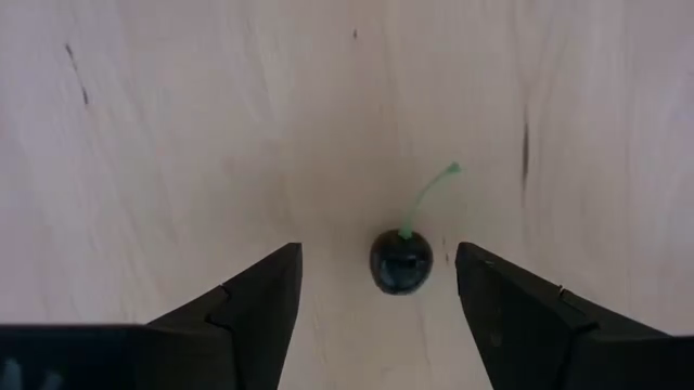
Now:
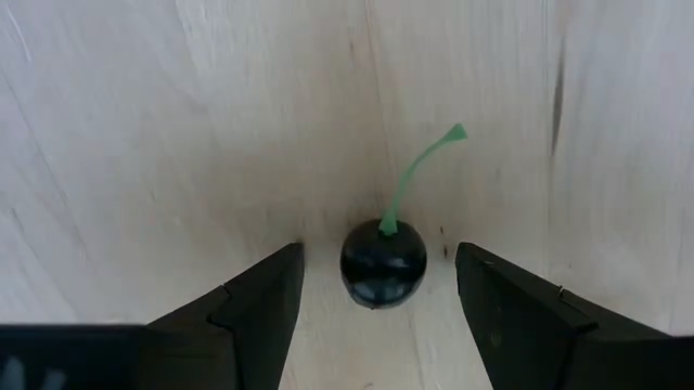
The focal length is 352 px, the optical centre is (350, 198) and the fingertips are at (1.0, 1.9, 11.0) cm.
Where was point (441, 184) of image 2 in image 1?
[443, 206]
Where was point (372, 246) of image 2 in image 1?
[394, 246]
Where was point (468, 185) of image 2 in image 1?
[463, 207]
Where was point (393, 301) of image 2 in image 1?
[407, 289]
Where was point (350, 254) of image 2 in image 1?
[377, 253]
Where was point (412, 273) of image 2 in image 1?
[423, 266]
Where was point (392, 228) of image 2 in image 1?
[408, 234]
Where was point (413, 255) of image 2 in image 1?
[424, 253]
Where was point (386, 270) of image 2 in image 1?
[404, 262]
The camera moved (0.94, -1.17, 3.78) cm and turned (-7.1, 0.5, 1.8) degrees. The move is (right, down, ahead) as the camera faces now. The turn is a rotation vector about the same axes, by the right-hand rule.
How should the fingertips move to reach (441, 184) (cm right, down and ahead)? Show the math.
Match in image 1: (443, 206)
Lens distortion: small
Corrected for the turn = (443, 206) rotated by (7.1, -0.5, -1.8) degrees = (440, 159)
Shift in y = 159 − 184 = -25 px
Pixels from centre = 159 − 198 = -39 px
Depth = (focal length × move down − pixels from centre × move ahead) / shift = (352 × (-1.17) − (-39) × 3.78) / (-25) = (-411.84 − (-147.42)) / (-25) = -264.42 / (-25) = 10.6 cm
Right of the camera = (x − centre x) × depth / focal length = (441 − 350) × 10.6 / 352 = 2.7 cm
Down from the camera = (y − centre y) × depth / focal length = (184 − 198) × 10.6 / 352 = -0.4 cm
From the fingertips = (right, down, depth) − fingertips = (2.7, -0.4, 10.6) − (1.0, 1.9, 11.0) = (1.7, -2.3, -0.4) cm
Between the fingers? no
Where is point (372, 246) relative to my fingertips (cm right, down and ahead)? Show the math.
Match in image 1: (394, 246)
Lens distortion: small
Corrected for the turn = (394, 246) rotated by (7.1, -0.5, -1.8) degrees = (391, 201)
Shift in y = 201 − 246 = -45 px
Pixels from centre = 201 − 198 = 3 px
Depth = (focal length × move down − pixels from centre × move ahead) / shift = (352 × (-1.17) − 3 × 3.78) / (-45) = (-411.84 − 11.34) / (-45) = -423.18 / (-45) = 9.4 cm
Right of the camera = (x − centre x) × depth / focal length = (372 − 350) × 9.4 / 352 = 0.6 cm
Down from the camera = (y − centre y) × depth / focal length = (246 − 198) × 9.4 / 352 = 1.3 cm
From the fingertips = (right, down, depth) − fingertips = (0.6, 1.3, 9.4) − (1.0, 1.9, 11.0) = (-0.4, -0.6, -1.6) cm
Between the fingers? maybe
